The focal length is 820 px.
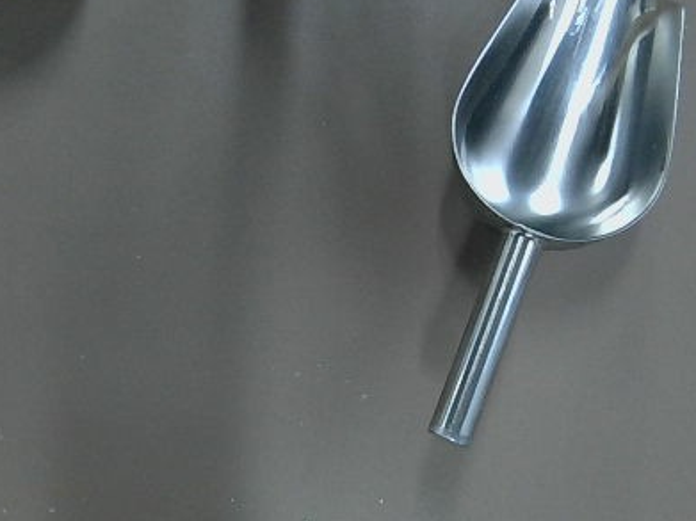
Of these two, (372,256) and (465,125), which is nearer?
(465,125)

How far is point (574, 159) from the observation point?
38.3cm

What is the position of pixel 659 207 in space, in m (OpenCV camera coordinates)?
(0.151, -0.026, 0.404)

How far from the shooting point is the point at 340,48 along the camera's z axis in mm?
408

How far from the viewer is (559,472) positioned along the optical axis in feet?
1.280

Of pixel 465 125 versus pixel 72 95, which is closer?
pixel 465 125

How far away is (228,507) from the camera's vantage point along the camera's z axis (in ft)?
1.261

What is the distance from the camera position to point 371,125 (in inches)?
15.93

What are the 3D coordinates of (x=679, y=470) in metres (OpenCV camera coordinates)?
(0.158, 0.100, 0.392)

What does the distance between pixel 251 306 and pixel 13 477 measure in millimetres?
139

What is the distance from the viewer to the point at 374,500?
1.268ft

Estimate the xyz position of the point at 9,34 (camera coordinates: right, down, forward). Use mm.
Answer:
(-165, -110, 404)

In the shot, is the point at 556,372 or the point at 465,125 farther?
the point at 556,372

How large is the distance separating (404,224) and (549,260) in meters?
0.072

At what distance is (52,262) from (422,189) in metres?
0.182

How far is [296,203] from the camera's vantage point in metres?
0.400

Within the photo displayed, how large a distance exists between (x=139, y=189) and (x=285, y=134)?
0.076 m

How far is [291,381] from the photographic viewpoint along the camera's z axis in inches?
15.39

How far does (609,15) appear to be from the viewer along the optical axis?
40.3cm

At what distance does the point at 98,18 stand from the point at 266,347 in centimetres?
18.1

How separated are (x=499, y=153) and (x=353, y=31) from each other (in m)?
0.098
